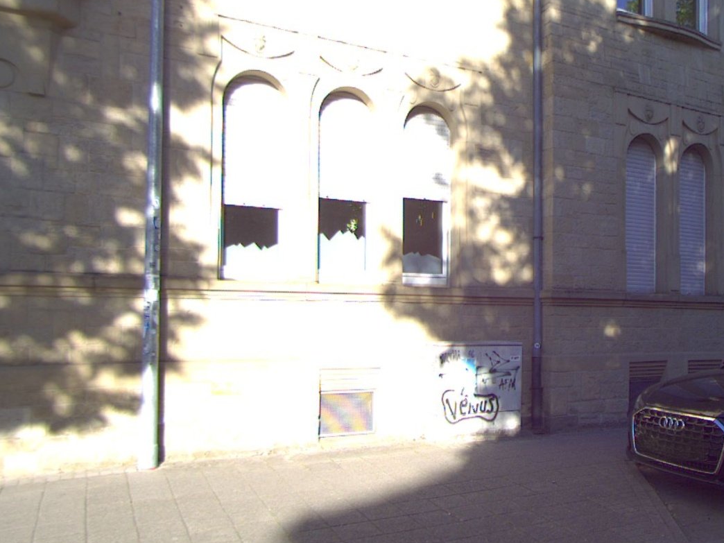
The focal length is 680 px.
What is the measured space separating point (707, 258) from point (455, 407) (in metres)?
4.66

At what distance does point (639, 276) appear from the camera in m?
9.07

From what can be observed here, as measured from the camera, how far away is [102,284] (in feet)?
22.2

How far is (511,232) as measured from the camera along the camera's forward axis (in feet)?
27.6

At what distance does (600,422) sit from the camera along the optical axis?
835 cm

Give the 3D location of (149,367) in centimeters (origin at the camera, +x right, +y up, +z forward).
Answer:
(-189, -85, 664)

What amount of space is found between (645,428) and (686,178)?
523 cm

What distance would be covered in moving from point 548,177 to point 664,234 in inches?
82.0

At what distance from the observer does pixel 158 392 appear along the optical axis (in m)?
6.90

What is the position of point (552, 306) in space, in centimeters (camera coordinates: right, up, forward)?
(237, -41, 823)

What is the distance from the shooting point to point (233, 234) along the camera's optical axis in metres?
12.2

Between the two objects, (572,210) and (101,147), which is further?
(572,210)

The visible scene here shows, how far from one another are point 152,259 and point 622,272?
567 centimetres

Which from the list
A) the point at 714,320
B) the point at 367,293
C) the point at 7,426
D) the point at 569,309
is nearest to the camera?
the point at 7,426

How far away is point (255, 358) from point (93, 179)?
218 cm

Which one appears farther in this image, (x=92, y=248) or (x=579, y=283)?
(x=579, y=283)

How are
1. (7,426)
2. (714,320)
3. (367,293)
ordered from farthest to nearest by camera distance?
1. (714,320)
2. (367,293)
3. (7,426)

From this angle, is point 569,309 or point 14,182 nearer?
point 14,182

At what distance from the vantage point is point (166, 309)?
702 cm

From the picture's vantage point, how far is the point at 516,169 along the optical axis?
8.49 metres

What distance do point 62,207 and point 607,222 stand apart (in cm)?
611

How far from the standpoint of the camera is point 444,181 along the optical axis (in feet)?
27.6

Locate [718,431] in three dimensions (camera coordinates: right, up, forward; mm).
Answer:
(2819, -1223, 4994)
